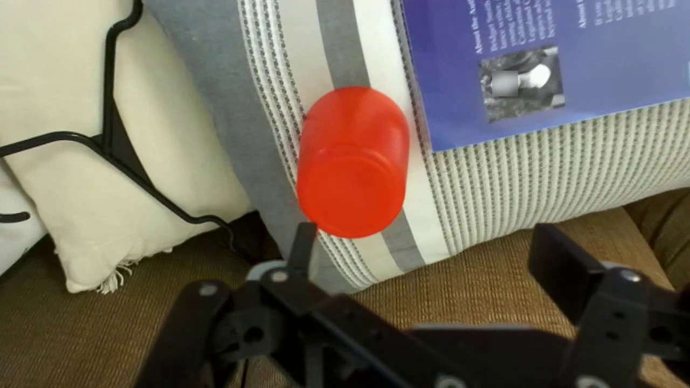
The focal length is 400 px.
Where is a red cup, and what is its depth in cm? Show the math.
Location: (356, 132)
Endpoints: (299, 157), (407, 167)
Apparent size = sqrt((407 - 299)**2 + (167 - 157)**2) = 108 px
Actual size ~ 5.7 cm
Distance = focal length * actual size / apparent size = 400 * 5.7 / 108 = 21.1 cm
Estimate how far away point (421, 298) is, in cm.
38.6
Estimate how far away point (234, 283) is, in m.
0.422
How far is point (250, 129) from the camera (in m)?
0.284
